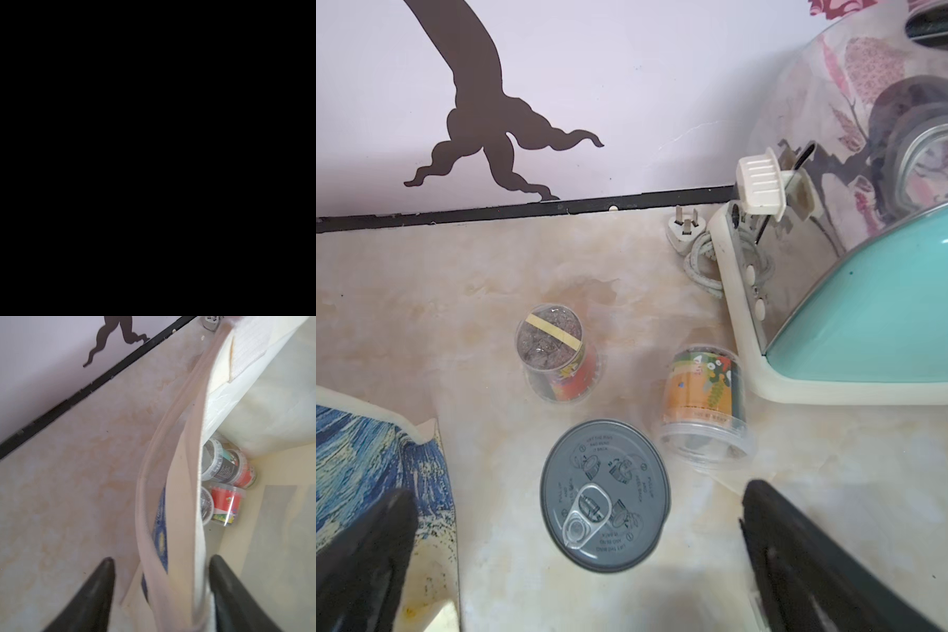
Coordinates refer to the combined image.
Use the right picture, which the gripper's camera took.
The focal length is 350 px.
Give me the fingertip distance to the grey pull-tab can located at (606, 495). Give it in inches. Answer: Roughly 5 inches
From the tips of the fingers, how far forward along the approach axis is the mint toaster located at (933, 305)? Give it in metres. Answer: Roughly 0.10 metres
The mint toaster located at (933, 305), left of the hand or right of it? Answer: Right
